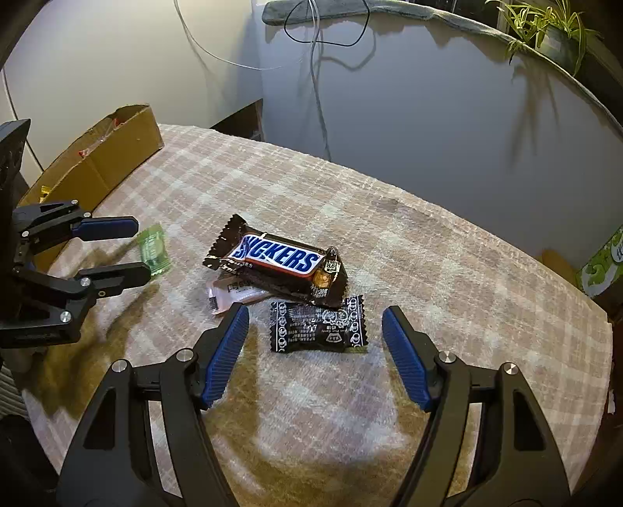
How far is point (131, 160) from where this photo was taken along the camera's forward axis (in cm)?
22.0

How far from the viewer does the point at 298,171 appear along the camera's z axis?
0.672 ft

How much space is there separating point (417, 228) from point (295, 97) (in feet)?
1.993

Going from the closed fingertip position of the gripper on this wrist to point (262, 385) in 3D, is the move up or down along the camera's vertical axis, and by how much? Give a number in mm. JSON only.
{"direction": "down", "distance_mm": 37}

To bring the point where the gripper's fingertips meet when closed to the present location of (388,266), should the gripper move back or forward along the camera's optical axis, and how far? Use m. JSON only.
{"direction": "forward", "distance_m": 0.020}

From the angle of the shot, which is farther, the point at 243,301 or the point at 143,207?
the point at 143,207

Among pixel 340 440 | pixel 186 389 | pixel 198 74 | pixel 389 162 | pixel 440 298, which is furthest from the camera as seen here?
pixel 389 162

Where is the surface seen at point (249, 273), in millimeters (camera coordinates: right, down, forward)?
(-36, 15, 134)

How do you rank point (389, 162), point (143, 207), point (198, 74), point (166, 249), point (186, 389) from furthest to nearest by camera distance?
point (389, 162) > point (198, 74) > point (143, 207) > point (166, 249) > point (186, 389)

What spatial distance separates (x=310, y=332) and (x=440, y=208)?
14.3 centimetres

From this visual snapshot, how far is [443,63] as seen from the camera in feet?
1.077

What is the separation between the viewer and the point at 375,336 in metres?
0.124

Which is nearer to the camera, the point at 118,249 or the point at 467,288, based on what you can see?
the point at 467,288

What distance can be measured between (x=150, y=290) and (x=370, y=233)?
163mm

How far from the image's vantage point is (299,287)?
5.05 inches

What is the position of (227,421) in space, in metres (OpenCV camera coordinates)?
(-0.045, 0.093, 0.097)

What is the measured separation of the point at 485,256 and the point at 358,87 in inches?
20.22

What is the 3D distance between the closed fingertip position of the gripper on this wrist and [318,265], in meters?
0.026

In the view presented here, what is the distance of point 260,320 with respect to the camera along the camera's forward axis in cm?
13.2

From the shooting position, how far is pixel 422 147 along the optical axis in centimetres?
50.6

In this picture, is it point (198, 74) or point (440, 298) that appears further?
point (198, 74)

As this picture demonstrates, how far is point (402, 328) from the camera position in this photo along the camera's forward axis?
89mm

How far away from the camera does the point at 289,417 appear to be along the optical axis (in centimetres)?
10.0

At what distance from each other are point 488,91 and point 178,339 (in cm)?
60.8

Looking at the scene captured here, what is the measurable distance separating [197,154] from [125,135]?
0.101 m

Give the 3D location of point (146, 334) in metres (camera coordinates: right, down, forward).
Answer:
(-0.110, 0.058, 0.123)

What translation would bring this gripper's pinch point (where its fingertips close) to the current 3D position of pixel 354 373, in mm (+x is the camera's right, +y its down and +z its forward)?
(21, 30, -16)
